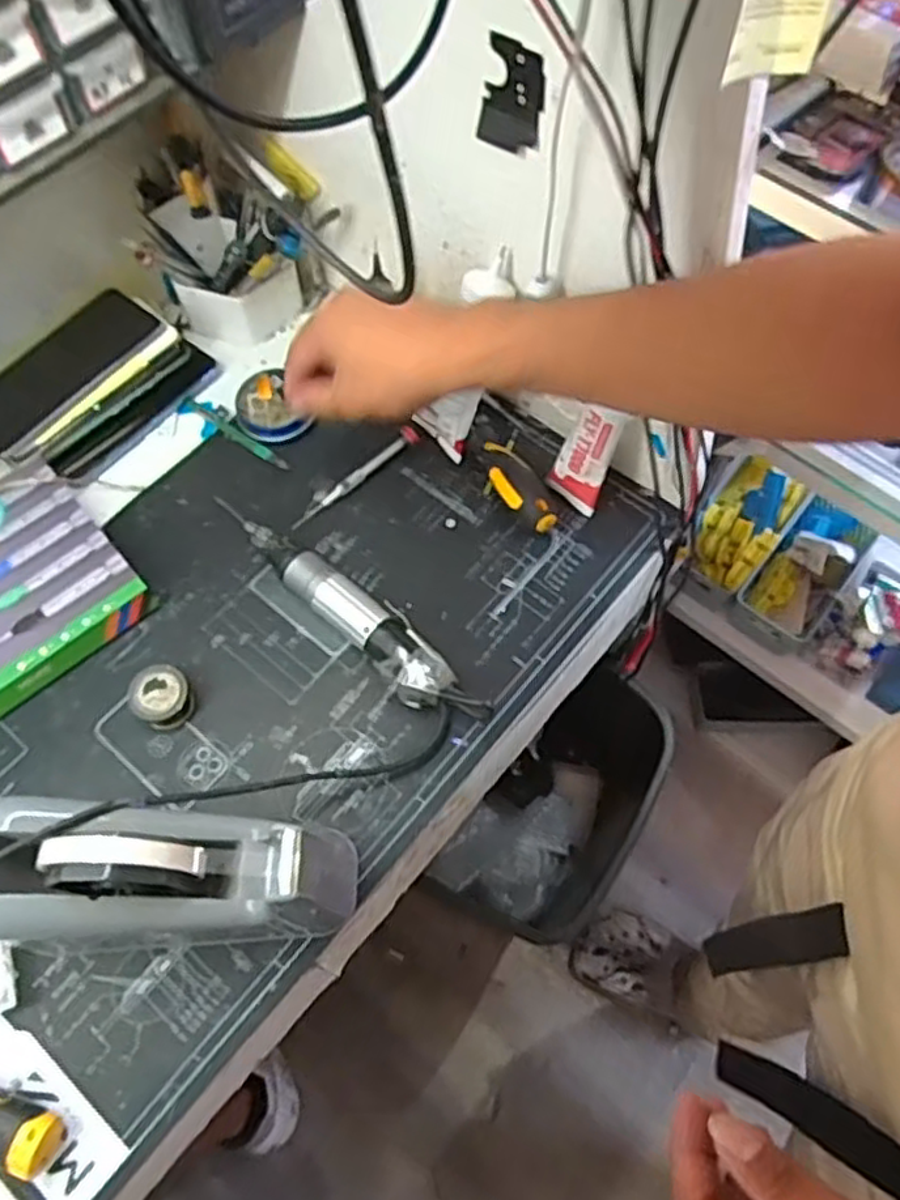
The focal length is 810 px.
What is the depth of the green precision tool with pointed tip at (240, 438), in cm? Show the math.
Edges: (187, 400), (283, 470)
True size parallel to the image plane ≈ 9.7 cm
Size in pixels = √((283 − 187)² + (470 − 400)²) = 119 px
Depth = focal length × true size ÷ size in pixels = 810 × 9.7 ÷ 119 = 66.0 cm
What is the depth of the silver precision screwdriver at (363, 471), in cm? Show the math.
Edges: (292, 527), (416, 430)
True size parallel to the image plane ≈ 12.5 cm
Size in pixels = √((416 − 292)² + (527 − 430)²) = 157 px
Depth = focal length × true size ÷ size in pixels = 810 × 12.5 ÷ 157 = 64.5 cm
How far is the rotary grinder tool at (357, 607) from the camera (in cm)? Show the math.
Edges: (223, 499), (434, 708)
True size parallel to the image plane ≈ 21.4 cm
Size in pixels = √((434 − 223)² + (708 − 499)²) = 297 px
Depth = focal length × true size ÷ size in pixels = 810 × 21.4 ÷ 297 = 58.4 cm
